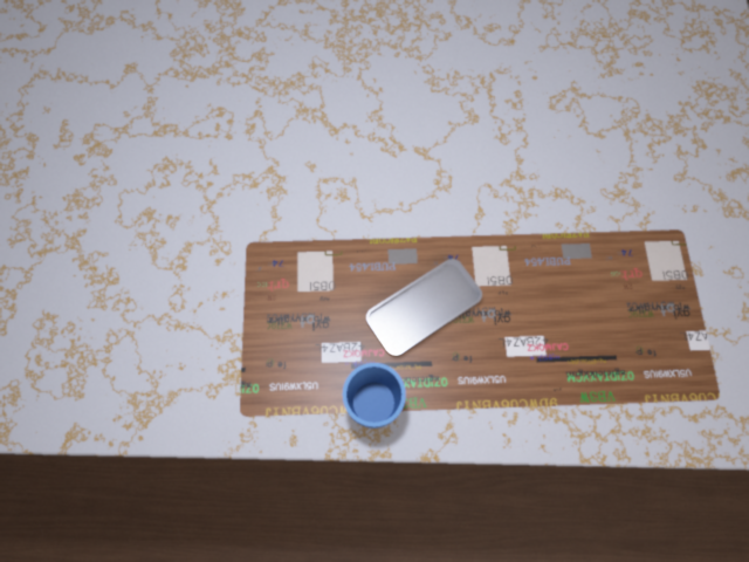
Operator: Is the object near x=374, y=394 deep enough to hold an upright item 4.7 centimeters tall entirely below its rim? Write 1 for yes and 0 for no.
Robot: 1
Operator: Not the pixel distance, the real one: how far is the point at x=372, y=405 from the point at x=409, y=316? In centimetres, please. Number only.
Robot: 12.3
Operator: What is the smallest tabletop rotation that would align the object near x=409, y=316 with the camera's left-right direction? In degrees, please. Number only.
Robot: 34
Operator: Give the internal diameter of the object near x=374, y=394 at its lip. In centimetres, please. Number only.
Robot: 6.1
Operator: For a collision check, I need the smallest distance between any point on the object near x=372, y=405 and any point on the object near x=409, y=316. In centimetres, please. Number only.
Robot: 3.1
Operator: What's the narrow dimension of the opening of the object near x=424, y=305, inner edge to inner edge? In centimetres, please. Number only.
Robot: 6.3
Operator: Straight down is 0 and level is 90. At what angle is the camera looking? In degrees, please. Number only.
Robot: 19
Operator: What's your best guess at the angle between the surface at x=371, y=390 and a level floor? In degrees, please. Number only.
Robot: 1
